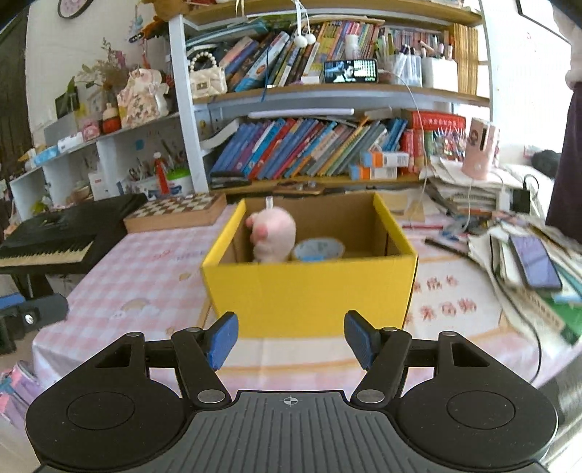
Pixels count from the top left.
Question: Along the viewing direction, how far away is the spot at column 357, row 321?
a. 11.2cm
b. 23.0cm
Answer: a. 11.2cm

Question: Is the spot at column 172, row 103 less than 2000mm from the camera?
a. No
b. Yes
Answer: b. Yes

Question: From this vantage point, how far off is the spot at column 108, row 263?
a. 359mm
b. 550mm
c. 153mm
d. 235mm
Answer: b. 550mm

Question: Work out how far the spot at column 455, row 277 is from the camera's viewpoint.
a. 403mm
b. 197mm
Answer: a. 403mm

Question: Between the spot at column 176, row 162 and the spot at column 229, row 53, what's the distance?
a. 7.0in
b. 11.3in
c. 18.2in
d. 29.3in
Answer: c. 18.2in

